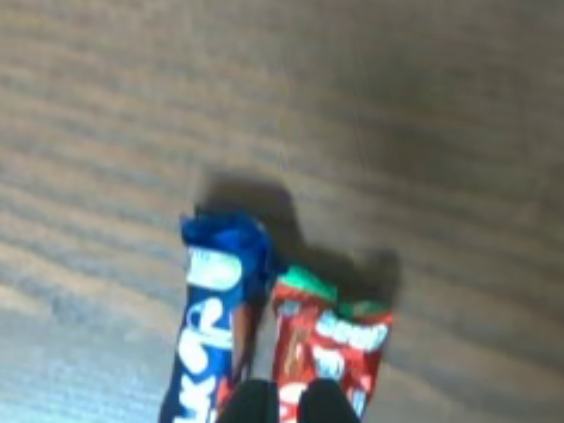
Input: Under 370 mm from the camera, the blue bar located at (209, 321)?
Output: yes
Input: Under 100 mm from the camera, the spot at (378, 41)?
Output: no
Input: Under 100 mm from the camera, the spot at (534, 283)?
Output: no
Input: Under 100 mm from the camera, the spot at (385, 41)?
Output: no
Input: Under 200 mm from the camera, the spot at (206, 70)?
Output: no
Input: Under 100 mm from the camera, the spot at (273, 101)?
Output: no
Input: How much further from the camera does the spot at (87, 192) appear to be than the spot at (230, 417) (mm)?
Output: approximately 178 mm
